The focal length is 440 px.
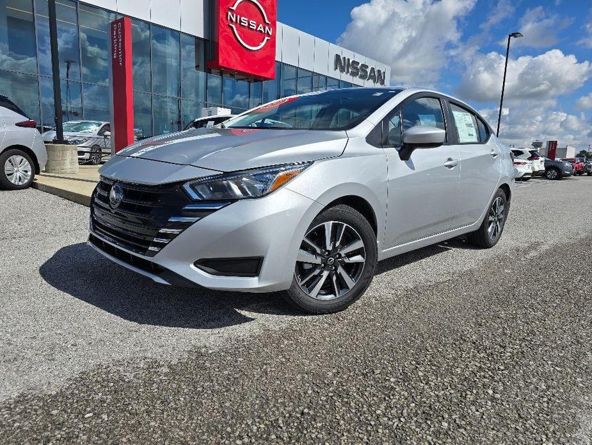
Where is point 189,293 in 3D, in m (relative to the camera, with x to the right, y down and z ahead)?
(-0.77, 0.51, 3.16)

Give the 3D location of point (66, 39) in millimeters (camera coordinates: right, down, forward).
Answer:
(-8879, -7061, 16859)

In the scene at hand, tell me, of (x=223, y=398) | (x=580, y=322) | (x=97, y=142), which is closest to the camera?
(x=223, y=398)

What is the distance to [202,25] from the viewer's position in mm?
20594

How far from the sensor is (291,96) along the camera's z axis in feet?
14.4

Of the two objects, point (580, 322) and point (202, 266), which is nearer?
point (202, 266)

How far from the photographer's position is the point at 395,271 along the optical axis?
3.98 metres

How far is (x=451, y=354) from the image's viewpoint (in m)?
2.41

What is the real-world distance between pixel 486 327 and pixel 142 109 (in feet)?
62.5

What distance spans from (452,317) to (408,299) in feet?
1.28

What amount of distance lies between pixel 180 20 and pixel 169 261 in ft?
66.0

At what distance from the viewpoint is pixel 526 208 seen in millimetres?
8922

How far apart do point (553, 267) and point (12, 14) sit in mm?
19106

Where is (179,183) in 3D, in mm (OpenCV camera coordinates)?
(-658, -222, 2465)

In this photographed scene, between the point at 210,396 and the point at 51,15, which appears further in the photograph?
the point at 51,15

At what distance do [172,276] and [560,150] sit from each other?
68.2 m

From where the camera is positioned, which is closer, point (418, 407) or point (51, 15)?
point (418, 407)

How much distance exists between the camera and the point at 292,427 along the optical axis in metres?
1.76

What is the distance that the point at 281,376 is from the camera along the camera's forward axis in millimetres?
2131

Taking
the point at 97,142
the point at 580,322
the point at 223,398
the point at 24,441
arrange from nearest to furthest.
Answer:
the point at 24,441, the point at 223,398, the point at 580,322, the point at 97,142

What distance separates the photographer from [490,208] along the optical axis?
4785mm

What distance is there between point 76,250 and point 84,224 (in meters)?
1.22

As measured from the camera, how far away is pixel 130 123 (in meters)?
9.74
